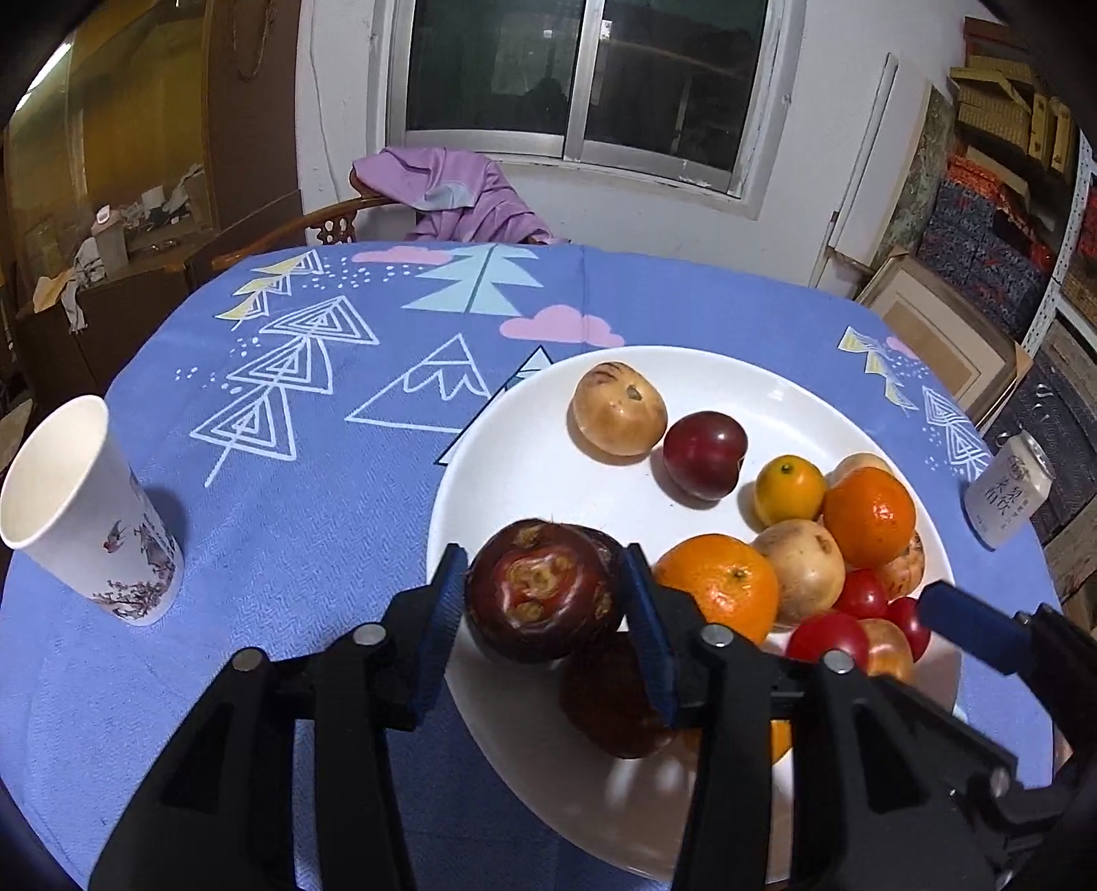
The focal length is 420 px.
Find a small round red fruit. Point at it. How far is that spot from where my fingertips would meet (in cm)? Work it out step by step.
Where the fingertips would meet: at (541, 562), depth ≈ 13.1 cm
Small round red fruit: at (706, 443), depth ≈ 17.1 cm
Ahead = object depth - fingertip depth = 17.1 - 13.1 = 4.0 cm
Right of the fingertips ≈ 7.0 cm
Down from the fingertips ≈ -3.8 cm
Straight-line distance = √(ahead² + right² + down²) = √(4.0² + 7.0² + (-3.8)²) = 8.9 cm
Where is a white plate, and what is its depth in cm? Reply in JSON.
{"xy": [515, 465], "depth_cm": 17.7}
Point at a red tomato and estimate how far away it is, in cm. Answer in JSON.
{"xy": [824, 632], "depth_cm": 10.2}
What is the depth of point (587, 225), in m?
1.09
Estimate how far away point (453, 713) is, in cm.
12.3
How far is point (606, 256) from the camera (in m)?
0.38
